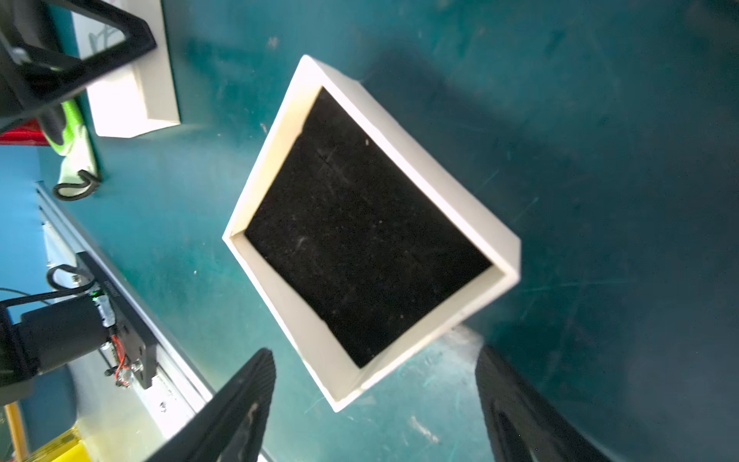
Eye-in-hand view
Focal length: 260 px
Seen from the camera, the spot at (370,305) lies at a depth of 114 mm.
In terms of distance to the camera, between the spot at (514,16) and the spot at (80,270) the larger belongs to the spot at (80,270).
The distance of the spot at (370,305) from the spot at (80,270) is about 408 mm.
The Euclidean distance from the spot at (487,240) to the spot at (423,51) measures 67 mm.
In the real scene, the spot at (514,16) and the spot at (549,190) are separated by 51 mm, point to point.
From where the picture was taken, the spot at (196,91) is about 166 mm away.
Looking through the camera, the spot at (487,240) is about 73 mm away.
